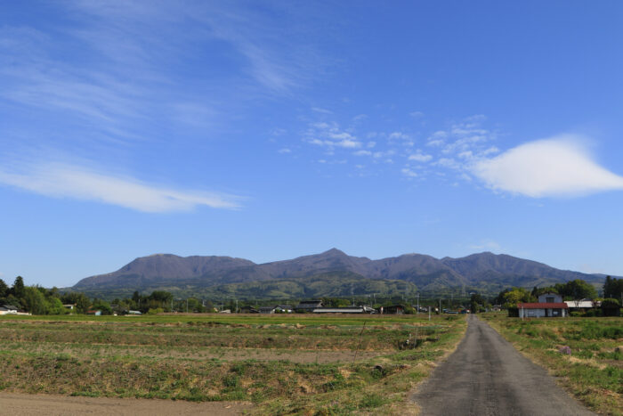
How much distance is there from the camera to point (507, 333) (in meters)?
66.7

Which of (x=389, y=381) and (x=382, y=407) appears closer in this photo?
(x=382, y=407)

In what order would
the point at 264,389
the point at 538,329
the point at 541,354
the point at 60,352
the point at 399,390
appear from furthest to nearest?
the point at 538,329, the point at 60,352, the point at 541,354, the point at 264,389, the point at 399,390

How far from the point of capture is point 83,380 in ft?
109

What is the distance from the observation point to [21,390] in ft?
108

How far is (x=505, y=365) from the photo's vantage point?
31.6 meters

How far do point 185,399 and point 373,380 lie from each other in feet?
40.2

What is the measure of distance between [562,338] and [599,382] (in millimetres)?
44761

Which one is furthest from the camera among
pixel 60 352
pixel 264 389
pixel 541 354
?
pixel 60 352

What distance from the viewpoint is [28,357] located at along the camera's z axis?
3834 centimetres

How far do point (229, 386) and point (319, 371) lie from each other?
20.5ft

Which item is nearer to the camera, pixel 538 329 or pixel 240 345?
pixel 240 345

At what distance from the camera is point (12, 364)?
122 ft

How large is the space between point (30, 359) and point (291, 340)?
32.3m

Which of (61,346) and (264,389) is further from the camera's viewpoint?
(61,346)

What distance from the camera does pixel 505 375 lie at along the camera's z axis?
88.7 feet

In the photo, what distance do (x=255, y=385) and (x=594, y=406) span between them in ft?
65.2

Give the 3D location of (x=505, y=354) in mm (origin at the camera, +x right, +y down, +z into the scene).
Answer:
(17109, 12842, 39281)

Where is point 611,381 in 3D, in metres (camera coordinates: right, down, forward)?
(15.37, 8.88, 22.84)

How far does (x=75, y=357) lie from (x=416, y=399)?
103ft

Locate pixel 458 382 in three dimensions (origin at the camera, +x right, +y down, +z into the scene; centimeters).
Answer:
(813, 963, 2464)

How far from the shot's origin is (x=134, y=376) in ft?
108

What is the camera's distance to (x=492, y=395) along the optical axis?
2088 centimetres
